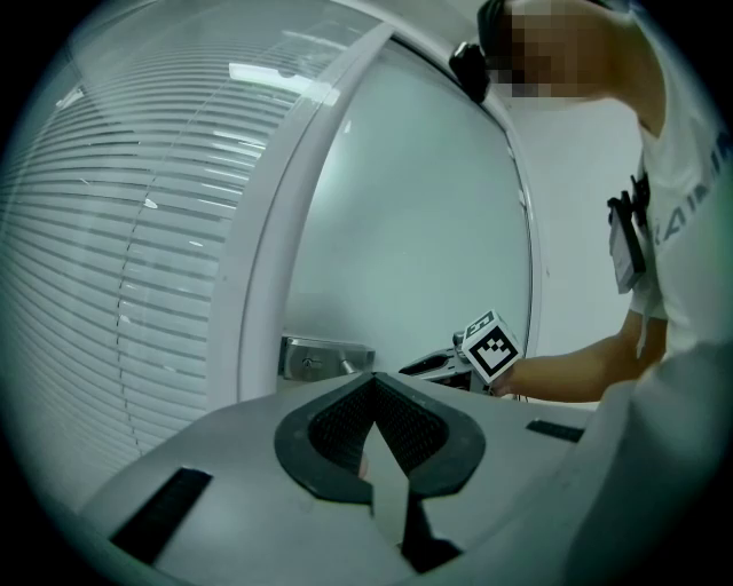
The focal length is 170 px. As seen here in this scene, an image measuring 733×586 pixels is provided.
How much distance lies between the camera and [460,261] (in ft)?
1.290

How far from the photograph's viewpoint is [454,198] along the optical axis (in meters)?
0.392

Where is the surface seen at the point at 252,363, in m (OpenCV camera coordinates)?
(-0.129, 0.081, 0.164)

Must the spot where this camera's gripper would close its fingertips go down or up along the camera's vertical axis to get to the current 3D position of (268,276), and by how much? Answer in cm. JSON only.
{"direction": "up", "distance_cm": 7.0}

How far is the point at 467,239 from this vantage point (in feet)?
1.346

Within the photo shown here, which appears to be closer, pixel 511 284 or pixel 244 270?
pixel 244 270

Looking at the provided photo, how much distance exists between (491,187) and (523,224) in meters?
0.348

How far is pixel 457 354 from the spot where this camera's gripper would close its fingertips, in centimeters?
21.5

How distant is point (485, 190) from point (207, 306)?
75.4 cm

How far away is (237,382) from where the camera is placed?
0.515 feet

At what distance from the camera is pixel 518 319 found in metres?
0.588

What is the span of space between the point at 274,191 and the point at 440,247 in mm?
329

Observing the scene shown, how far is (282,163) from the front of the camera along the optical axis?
0.174 m

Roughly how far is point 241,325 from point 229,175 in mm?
179

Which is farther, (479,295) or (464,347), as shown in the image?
(479,295)

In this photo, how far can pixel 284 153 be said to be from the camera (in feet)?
0.570

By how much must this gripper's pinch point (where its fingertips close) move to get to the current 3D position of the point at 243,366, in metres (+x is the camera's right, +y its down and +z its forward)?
(-0.148, 0.032, 0.050)

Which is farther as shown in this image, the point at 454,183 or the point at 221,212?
the point at 454,183

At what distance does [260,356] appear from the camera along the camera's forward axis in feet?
0.551

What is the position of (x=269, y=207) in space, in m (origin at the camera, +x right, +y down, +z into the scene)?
(-0.113, -0.096, 0.171)

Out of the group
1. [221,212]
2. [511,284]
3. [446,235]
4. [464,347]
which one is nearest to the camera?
[221,212]

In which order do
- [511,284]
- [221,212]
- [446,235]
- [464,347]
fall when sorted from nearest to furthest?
[221,212], [464,347], [446,235], [511,284]

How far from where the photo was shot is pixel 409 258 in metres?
0.325

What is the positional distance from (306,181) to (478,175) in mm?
587

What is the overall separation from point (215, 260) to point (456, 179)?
22.07 inches

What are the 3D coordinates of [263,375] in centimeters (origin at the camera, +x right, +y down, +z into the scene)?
(-11.8, 9.6, 16.7)

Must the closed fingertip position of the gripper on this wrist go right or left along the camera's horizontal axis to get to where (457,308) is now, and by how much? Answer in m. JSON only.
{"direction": "right", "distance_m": 0.204}
